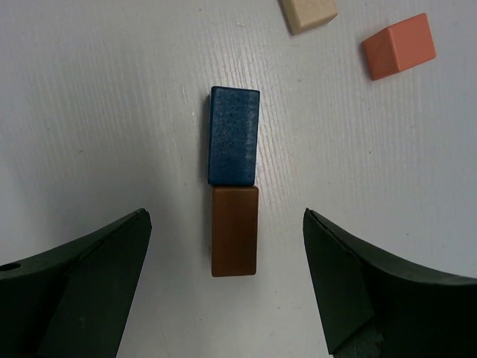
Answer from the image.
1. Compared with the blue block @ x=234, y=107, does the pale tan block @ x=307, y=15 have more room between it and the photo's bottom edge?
yes
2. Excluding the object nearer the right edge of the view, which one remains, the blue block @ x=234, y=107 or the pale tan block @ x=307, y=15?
the blue block
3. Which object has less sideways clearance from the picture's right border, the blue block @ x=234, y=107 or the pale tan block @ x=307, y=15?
the pale tan block
